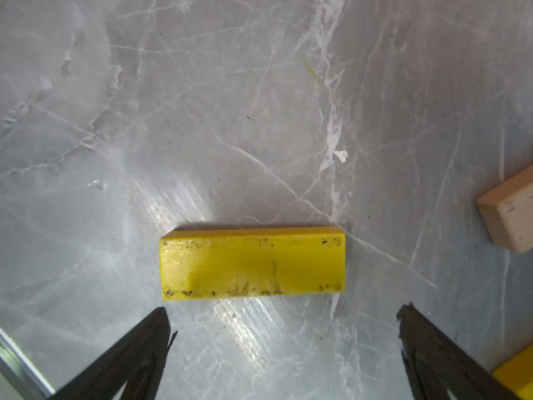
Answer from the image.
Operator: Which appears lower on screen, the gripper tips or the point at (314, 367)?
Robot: In the picture, the point at (314, 367) appears lower than the gripper tips.
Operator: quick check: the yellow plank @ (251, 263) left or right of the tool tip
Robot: Left, I think.
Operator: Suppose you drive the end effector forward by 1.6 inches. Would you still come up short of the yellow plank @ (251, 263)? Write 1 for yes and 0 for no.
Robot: 0
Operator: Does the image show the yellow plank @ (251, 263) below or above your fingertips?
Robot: The yellow plank @ (251, 263) appears above the fingertips in the image.
